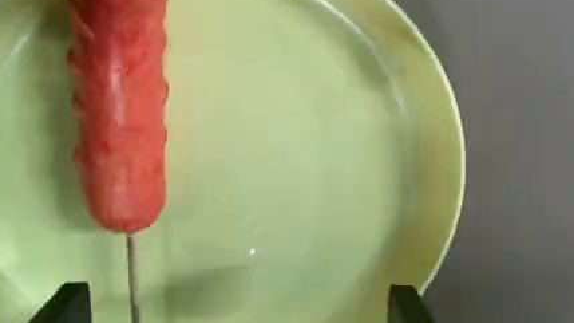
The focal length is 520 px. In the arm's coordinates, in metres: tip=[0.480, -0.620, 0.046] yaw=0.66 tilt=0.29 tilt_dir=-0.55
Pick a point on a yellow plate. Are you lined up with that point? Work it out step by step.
Yellow plate: at (281, 200)
Spot straight below the gripper: (237, 215)
Gap right in the image ≈ 0.017 m
Gap up in the image ≈ 0.006 m
Image right, in the arm's axes = (cos(yaw), sin(yaw)) = (cos(0.66), sin(0.66)) = (0.790, 0.613)
Image up, in the arm's axes = (-sin(yaw), cos(yaw)) = (-0.613, 0.790)
Move = gap right × image right + gap up × image up = 0.017 × (0.790, 0.613) + 0.006 × (-0.613, 0.790) = (0.010, 0.015) m
Target = tip + move = (0.480, -0.620) + (0.010, 0.015) = (0.490, -0.605) m
Distance to move = √(0.010² + 0.015²) = 0.018 m
Lined up (within 0.02 m)? 0.018 < 0.02, so yes
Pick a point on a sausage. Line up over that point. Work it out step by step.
Sausage: at (121, 78)
Spot straight below the gripper: (237, 215)
Gap right in the image ≈ -0.029 m
Gap up in the image ≈ 0.067 m
Image right, in the arm's axes = (cos(yaw), sin(yaw)) = (cos(0.66), sin(0.66)) = (0.790, 0.613)
Image up, in the arm's axes = (-sin(yaw), cos(yaw)) = (-0.613, 0.790)
Move = gap right × image right + gap up × image up = -0.029 × (0.790, 0.613) + 0.067 × (-0.613, 0.790) = (-0.064, 0.035) m
Target = tip + move = (0.480, -0.620) + (-0.064, 0.035) = (0.416, -0.585) m
Distance to move = √((-0.064)² + 0.035²) = 0.073 m
Lined up to begin with (within 0.02 m)? 0.073 ≥ 0.02, so no
